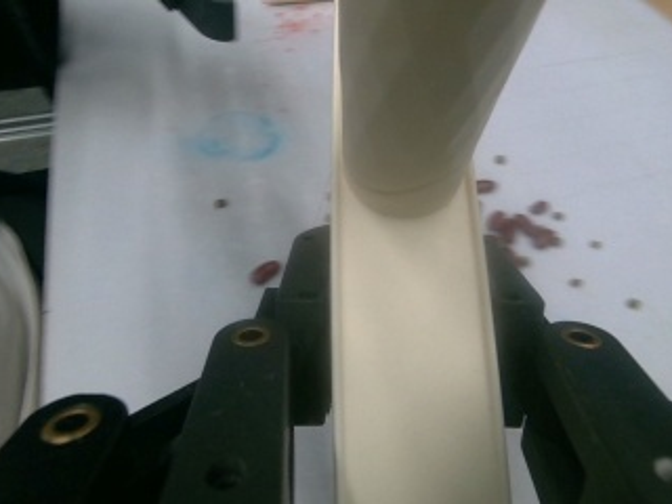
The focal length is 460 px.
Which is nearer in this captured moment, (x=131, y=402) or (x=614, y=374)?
(x=614, y=374)

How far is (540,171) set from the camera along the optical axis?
10.79 inches

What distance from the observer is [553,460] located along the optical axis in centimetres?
6.5

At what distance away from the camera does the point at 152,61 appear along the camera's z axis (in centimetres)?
32.1

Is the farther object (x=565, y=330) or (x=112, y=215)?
(x=112, y=215)

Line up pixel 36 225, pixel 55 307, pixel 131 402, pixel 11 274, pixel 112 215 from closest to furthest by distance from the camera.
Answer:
pixel 131 402 < pixel 55 307 < pixel 112 215 < pixel 11 274 < pixel 36 225

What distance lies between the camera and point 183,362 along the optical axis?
19.8cm

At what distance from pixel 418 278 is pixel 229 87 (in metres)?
0.267

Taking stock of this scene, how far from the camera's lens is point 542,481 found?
6.8 centimetres

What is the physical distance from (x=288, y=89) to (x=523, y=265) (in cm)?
19.0

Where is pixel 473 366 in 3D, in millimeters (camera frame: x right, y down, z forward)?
(23, 19, 74)

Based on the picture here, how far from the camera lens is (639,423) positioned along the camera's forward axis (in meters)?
0.053

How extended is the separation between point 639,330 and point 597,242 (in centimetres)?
5.3

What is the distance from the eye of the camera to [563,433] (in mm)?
63

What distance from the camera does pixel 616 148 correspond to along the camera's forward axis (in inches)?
11.41

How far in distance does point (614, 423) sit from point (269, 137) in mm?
256

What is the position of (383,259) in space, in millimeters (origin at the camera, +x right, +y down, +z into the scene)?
(9, 1, 86)
